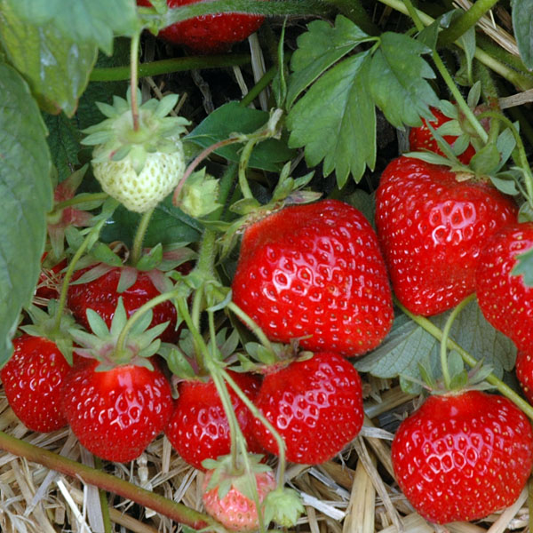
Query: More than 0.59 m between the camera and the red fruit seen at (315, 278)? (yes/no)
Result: No
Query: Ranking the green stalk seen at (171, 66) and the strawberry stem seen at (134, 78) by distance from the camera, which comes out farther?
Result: The green stalk is more distant.
